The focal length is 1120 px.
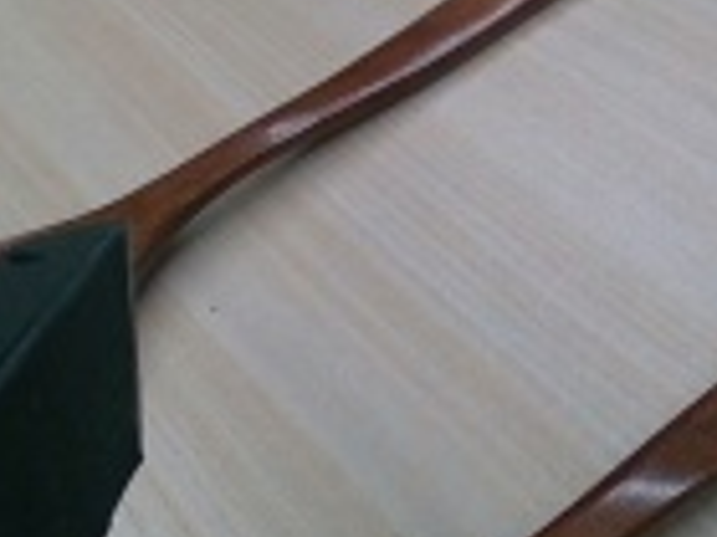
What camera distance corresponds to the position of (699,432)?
158 mm

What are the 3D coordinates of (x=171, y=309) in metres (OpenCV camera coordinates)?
(-0.032, 0.007, 0.196)

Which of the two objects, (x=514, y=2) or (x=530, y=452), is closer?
(x=530, y=452)

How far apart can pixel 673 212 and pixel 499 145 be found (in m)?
0.034

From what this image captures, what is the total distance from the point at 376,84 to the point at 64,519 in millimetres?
137

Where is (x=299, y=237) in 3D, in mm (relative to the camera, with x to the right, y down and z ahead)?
(-10, -6, 199)

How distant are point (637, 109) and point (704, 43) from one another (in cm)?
2.0

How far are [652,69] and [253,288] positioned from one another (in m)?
0.084

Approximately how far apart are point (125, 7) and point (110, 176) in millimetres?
47

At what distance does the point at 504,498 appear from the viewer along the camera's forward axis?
0.543 feet

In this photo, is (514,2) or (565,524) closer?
(565,524)

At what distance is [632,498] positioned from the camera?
154 millimetres

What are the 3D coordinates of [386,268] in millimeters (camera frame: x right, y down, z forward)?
(5, 0, 192)

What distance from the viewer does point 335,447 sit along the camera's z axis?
17.5cm

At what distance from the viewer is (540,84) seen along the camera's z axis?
0.207 metres

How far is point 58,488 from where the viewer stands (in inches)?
3.27

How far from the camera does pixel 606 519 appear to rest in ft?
0.501

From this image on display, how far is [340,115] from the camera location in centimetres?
20.6

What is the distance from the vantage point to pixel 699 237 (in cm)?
18.2

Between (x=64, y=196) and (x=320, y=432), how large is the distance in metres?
0.074
